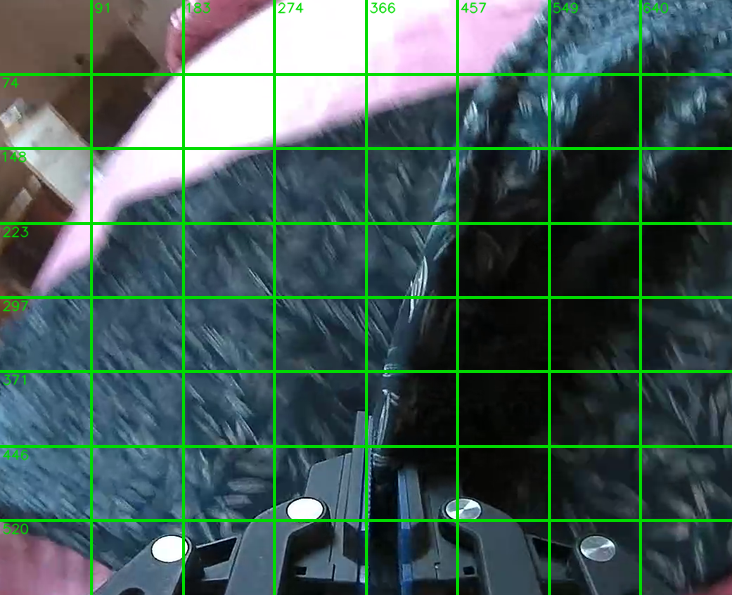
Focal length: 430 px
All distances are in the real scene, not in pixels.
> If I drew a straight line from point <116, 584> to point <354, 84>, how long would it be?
Roughly 10.9 inches.
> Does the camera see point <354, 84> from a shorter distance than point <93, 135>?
yes
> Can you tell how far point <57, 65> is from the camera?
About 66.0 inches from the camera.
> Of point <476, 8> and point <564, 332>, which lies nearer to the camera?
Should be point <564, 332>.
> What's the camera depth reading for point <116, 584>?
Roughly 2.0 inches from the viewpoint.
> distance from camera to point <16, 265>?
The depth is 54.1 inches.
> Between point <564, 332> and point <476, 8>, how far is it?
I get 10.3 inches.
